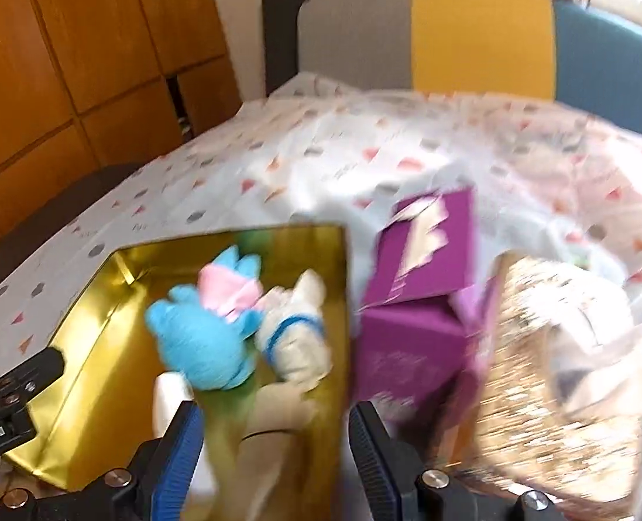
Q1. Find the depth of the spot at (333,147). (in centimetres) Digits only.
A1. 56.6

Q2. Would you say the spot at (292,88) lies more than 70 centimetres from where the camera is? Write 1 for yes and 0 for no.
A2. 1

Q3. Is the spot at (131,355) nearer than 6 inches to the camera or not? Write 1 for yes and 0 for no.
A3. 0

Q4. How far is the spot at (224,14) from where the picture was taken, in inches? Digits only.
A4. 49.7

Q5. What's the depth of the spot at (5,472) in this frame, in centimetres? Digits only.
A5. 45.1

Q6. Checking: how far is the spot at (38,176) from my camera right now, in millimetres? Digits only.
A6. 806

